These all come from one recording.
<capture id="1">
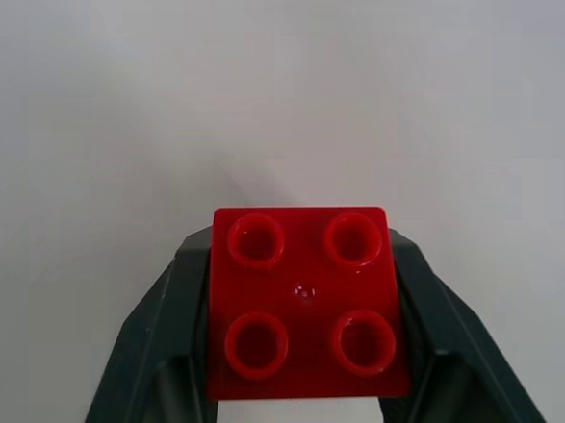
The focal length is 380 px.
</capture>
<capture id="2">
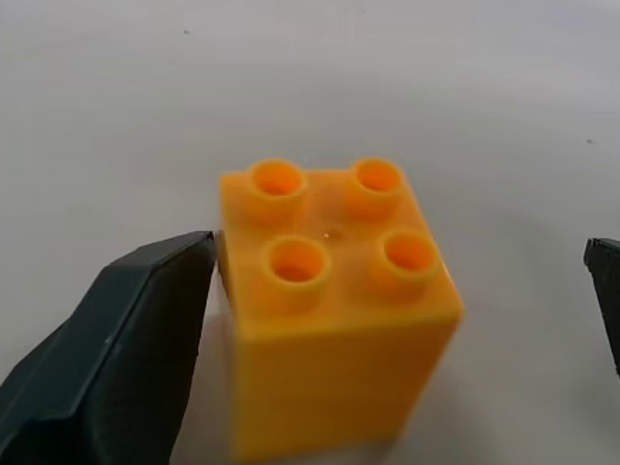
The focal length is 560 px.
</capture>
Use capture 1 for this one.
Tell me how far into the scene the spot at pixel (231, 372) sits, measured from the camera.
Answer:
Looks like 2.5 inches.
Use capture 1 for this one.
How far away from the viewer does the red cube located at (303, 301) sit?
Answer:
About 2.6 inches from the camera.
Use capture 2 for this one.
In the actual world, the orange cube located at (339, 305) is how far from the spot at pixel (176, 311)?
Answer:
That's roughly 0.9 inches.
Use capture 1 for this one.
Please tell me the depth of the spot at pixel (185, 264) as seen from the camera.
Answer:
I'd estimate 2.8 inches.
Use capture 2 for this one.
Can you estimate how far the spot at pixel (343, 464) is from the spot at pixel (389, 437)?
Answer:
Just about 0.4 inches.
